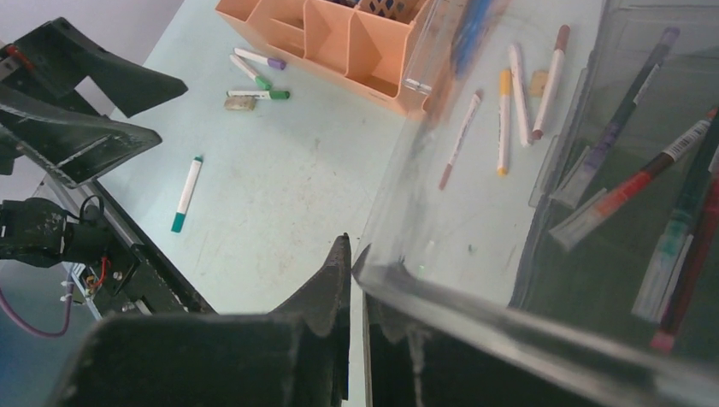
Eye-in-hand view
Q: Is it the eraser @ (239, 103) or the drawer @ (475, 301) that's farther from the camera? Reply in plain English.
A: Probably the eraser.
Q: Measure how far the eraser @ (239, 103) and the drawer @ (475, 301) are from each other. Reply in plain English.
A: They're about 0.450 m apart.
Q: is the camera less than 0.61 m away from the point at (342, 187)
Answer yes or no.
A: yes
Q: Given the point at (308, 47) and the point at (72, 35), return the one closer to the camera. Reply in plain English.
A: Looks like the point at (72, 35).
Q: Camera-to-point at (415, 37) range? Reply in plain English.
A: 0.389 m.
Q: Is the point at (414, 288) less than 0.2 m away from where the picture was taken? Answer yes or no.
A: no
